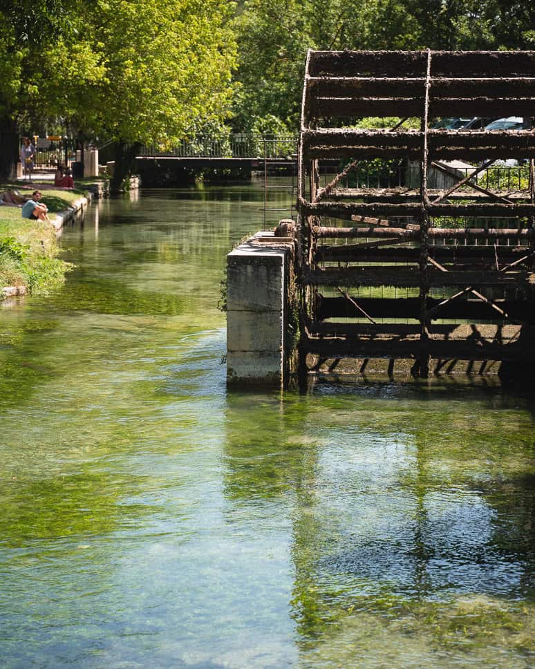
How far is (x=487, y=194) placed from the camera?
15.7 m

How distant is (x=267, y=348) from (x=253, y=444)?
6.24 feet

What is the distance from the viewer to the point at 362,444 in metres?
10.2

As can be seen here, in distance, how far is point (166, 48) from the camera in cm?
3772

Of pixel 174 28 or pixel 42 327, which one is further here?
pixel 174 28

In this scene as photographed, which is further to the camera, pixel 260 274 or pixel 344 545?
pixel 260 274

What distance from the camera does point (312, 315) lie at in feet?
48.8

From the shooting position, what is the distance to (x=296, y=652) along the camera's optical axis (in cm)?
615

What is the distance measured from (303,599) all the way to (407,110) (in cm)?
927

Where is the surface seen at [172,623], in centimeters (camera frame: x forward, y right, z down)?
(650, -55, 168)

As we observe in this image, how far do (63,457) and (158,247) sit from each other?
1722 cm

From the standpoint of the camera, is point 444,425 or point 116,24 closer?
point 444,425

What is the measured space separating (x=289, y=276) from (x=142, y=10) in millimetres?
25500

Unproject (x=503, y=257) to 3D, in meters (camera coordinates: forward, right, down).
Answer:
(15.80, 3.32, -1.09)

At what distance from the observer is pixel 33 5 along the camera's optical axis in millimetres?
22891

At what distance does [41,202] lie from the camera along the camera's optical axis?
30.3 meters

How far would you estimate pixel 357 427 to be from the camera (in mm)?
10859

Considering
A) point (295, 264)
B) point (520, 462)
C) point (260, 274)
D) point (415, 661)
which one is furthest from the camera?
point (295, 264)

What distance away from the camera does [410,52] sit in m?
15.6

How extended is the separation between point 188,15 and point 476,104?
3270cm

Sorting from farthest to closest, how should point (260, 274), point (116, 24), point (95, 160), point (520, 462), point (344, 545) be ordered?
point (95, 160), point (116, 24), point (260, 274), point (520, 462), point (344, 545)

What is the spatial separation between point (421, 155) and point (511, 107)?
2101 millimetres

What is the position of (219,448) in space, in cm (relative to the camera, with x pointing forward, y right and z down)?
(1009, -43, 102)
